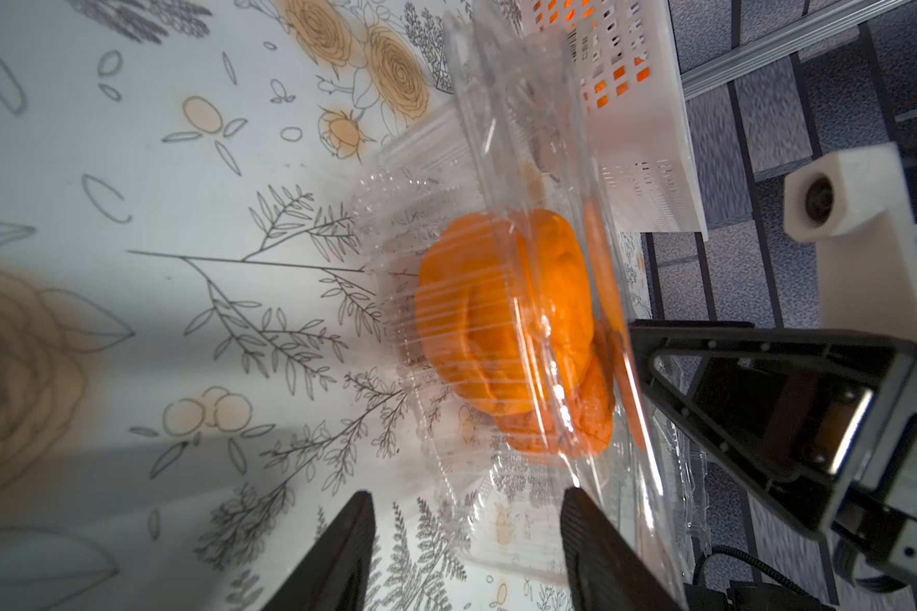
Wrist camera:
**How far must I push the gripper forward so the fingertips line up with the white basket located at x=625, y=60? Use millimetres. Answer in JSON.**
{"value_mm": 190}

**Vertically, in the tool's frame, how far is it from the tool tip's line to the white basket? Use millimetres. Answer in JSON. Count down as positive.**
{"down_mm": -118}

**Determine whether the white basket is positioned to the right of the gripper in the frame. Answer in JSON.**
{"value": true}

